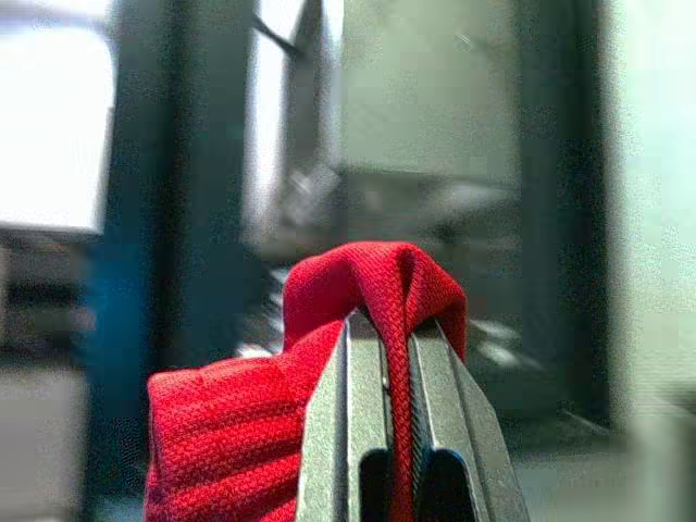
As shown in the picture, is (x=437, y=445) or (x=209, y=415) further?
(x=209, y=415)

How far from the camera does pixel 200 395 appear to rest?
0.095 m

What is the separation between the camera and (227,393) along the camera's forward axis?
9.5cm

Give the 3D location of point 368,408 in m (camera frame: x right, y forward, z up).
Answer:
(0.003, 0.072, -0.025)

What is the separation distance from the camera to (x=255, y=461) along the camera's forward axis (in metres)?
0.084

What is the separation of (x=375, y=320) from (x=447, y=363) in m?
0.016

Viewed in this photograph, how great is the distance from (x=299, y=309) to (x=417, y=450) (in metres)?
0.062

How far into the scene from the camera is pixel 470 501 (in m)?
0.063

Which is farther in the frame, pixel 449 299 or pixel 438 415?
pixel 449 299

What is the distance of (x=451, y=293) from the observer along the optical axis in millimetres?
101

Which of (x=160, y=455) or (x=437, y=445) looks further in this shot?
(x=160, y=455)

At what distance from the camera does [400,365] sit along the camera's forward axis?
0.081 m

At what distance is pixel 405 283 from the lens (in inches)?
3.64

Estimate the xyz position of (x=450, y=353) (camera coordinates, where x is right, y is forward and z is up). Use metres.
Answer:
(0.020, 0.085, -0.019)

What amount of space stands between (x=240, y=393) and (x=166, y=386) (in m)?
0.018

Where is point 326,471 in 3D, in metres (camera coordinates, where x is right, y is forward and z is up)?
(-0.003, 0.064, -0.032)

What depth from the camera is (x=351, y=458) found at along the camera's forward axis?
65 millimetres

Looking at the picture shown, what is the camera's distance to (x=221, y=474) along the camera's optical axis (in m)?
0.082

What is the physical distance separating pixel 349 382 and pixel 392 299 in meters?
0.019
